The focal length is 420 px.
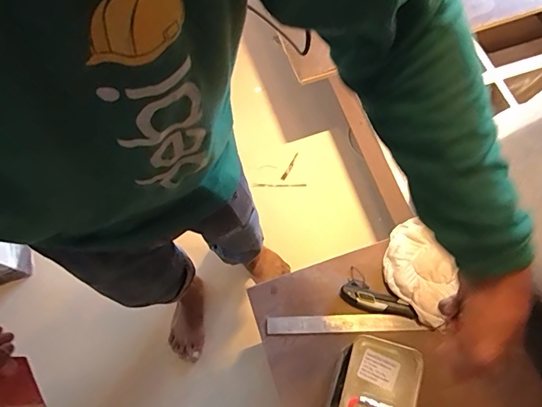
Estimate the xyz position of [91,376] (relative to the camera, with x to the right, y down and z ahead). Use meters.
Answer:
(-0.605, 0.585, 1.446)

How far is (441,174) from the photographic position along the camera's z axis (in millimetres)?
334

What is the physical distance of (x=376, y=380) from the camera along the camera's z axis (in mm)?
505

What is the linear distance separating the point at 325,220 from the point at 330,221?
0.052ft

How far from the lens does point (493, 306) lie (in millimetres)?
343

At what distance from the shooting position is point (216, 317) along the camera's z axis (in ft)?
4.202

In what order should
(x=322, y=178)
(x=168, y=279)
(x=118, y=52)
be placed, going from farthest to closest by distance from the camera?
1. (x=322, y=178)
2. (x=168, y=279)
3. (x=118, y=52)

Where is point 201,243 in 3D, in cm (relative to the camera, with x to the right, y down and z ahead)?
(-21.2, 12.2, 130.3)

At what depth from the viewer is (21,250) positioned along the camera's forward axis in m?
1.297

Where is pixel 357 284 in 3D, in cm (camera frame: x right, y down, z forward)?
(16.1, 15.1, 77.6)

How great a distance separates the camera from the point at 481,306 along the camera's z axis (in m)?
0.350

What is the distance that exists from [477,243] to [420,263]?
18.17 inches

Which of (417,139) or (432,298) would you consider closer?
(417,139)

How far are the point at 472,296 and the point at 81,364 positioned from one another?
4.775 ft

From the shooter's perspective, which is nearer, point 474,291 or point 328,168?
point 474,291

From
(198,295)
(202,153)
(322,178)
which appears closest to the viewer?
(202,153)

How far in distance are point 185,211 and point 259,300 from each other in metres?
0.294

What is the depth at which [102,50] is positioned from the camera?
224mm

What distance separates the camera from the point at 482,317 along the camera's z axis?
13.66 inches

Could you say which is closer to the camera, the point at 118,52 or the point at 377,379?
the point at 118,52

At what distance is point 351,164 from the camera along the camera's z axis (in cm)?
143.2

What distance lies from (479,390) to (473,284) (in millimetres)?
458

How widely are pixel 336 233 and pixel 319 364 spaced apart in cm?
64.4
